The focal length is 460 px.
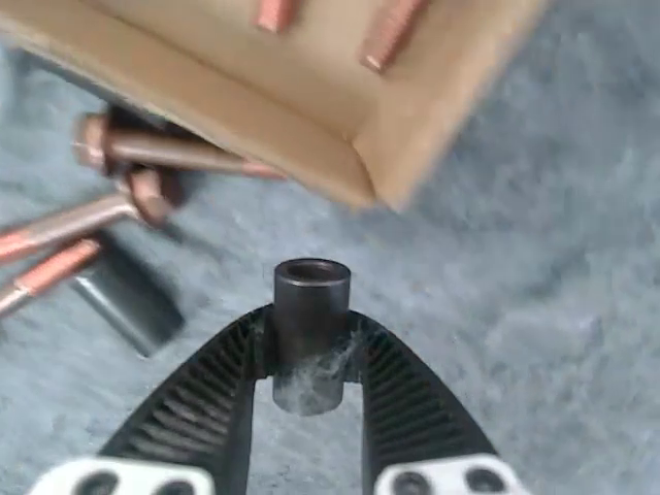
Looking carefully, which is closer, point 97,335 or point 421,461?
point 421,461

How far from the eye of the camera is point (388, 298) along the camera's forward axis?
0.530ft

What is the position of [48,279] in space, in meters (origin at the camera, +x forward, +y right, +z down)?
(0.153, -0.096, 0.011)

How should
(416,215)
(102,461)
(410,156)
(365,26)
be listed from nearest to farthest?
(102,461), (410,156), (365,26), (416,215)

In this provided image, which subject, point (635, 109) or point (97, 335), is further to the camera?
point (97, 335)

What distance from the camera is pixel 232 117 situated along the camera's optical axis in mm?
110

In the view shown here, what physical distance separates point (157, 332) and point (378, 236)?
7.9 centimetres

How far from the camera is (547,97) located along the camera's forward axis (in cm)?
13.5

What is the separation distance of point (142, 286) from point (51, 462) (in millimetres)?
102

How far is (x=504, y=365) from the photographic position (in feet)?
0.56

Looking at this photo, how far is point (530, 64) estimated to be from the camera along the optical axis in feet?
0.43

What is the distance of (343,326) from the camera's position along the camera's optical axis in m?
0.11

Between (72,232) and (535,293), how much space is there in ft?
0.50

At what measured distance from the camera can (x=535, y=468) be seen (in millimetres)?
189

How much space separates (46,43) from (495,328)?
0.498 feet

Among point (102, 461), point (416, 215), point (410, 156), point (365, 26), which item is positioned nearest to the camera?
point (102, 461)

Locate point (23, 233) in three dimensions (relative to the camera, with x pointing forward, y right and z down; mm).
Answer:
(147, -100, -5)

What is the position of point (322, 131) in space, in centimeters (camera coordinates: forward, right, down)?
(13.5, -0.5, -3.4)

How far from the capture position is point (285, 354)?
11.1 cm

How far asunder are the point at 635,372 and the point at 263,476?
0.492 ft

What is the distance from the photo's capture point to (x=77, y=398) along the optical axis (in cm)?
17.8

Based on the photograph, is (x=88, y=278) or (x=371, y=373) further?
(x=88, y=278)
